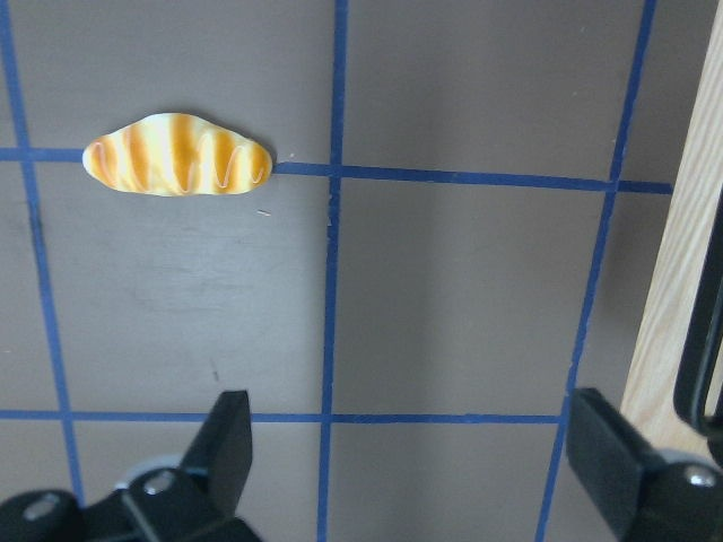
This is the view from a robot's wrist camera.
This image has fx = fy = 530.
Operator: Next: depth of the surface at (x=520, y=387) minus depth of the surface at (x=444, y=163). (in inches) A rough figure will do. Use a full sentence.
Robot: The front-to-back separation from the surface at (x=444, y=163) back to the surface at (x=520, y=387) is 3 inches.
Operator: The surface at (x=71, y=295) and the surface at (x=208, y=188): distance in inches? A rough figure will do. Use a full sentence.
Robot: The actual distance between the surface at (x=71, y=295) and the surface at (x=208, y=188) is close to 6 inches.
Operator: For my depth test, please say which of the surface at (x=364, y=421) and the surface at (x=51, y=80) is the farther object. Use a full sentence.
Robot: Between the surface at (x=364, y=421) and the surface at (x=51, y=80), the greater distance from the camera belongs to the surface at (x=364, y=421).
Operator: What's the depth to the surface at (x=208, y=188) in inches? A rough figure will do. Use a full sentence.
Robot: Seen from the camera, the surface at (x=208, y=188) lies at a depth of 16 inches.
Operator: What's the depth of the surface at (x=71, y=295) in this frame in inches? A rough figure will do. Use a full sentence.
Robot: The surface at (x=71, y=295) lies at roughly 18 inches from the camera.
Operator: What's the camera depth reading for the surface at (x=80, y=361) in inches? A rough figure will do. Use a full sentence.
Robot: The camera depth at the surface at (x=80, y=361) is 19 inches.
